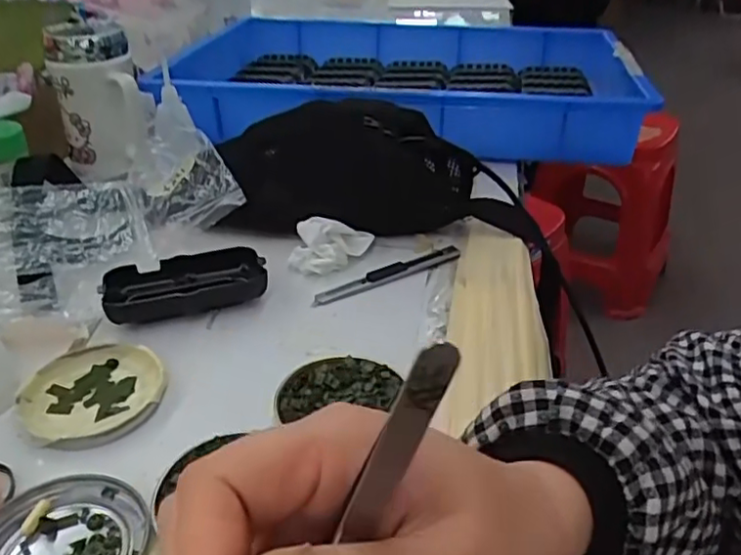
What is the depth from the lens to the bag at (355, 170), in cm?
57.1
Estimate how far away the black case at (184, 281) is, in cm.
45.8
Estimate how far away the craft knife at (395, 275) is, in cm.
49.1
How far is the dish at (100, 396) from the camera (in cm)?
38.0
